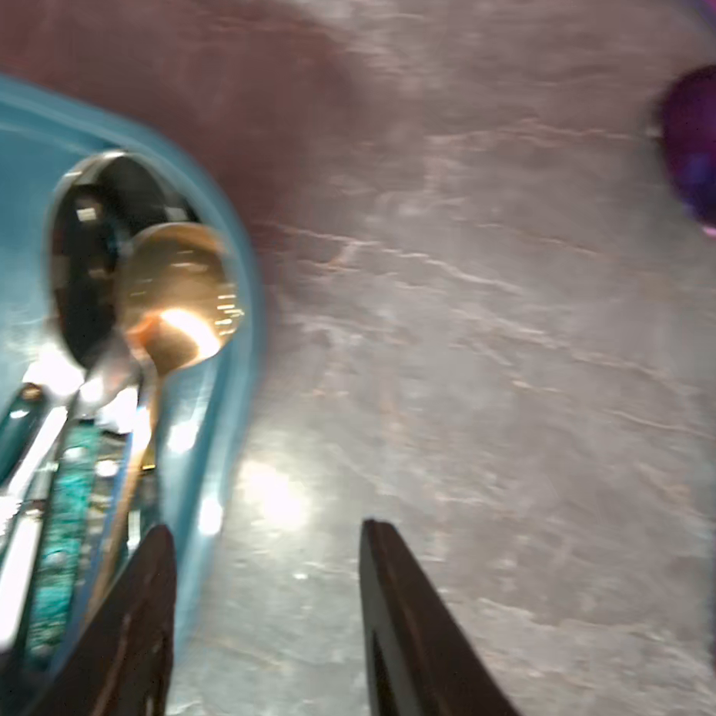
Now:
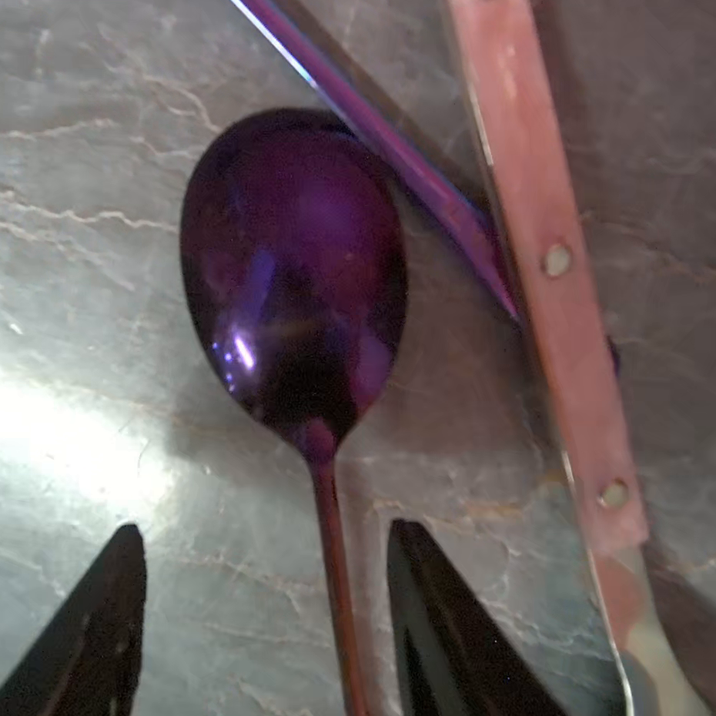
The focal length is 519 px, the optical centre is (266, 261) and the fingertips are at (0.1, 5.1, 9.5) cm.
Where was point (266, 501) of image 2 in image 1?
[672, 323]
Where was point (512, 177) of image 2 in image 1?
out of view
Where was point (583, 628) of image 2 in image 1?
out of view
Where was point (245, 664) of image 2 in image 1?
[641, 445]
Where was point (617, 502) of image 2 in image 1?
out of view
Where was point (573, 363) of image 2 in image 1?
out of view
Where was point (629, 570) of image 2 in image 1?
out of view
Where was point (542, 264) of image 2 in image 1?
out of view
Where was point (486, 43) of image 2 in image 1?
out of view
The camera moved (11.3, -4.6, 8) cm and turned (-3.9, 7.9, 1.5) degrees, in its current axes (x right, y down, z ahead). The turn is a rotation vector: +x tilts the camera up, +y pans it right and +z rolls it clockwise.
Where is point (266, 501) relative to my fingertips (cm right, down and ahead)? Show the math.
Same point in image 1: (672, 323)
Lens distortion: small
With the camera's turn undone = (672, 323) rotated by (3.9, -7.9, -1.5) degrees = (567, 275)
Disparity in x = 567 - 266 = 301 px
Pixels from centre = 567 - 266 = 301 px
Depth = (focal length * move right - pixels from centre * move ahead) / disparity = (519 * 11.3 - 301 * 8) / 301 = (5864.7 - 2408) / 301 = 3456.7 / 301 = 11.5 cm
Right of the camera: about 0.0 cm
Down from the camera: about 5.0 cm
Offset = (right, down, depth) - fingertips = (0.0, 5.0, 11.5) - (0.1, 5.1, 9.5) = (-0.1, -0.1, 2.0) cm
Between the fingers? no
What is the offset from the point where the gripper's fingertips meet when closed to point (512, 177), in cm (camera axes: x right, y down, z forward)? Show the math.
Same point in image 1: out of view, so can't triangulate
Estimated depth: about 9.0 cm
Right of the camera = (x - centre x) * depth / focal length = (512 - 266) * 9.0 / 519 = 4.3 cm
Down from the camera = (y - centre y) * depth / focal length = (177 - 261) * 9.0 / 519 = -1.5 cm
Offset = (right, down, depth) - fingertips = (4.3, -1.5, 9.0) - (0.1, 5.1, 9.5) = (4.2, -6.6, -0.5) cm
Between the fingers? no
